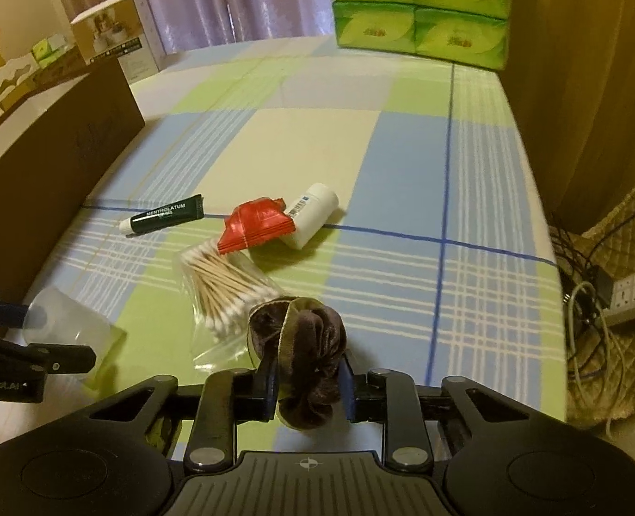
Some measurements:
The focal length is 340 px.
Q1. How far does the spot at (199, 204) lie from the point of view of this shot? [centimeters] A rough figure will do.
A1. about 29 centimeters

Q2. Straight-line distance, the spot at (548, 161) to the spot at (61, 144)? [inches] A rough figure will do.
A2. about 33 inches

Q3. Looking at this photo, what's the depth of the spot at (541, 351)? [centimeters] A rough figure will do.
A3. about 18 centimeters

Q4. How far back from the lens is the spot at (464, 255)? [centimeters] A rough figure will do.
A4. about 23 centimeters

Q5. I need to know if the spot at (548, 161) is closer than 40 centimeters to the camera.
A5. no

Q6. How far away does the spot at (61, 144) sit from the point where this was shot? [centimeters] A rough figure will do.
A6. about 28 centimeters

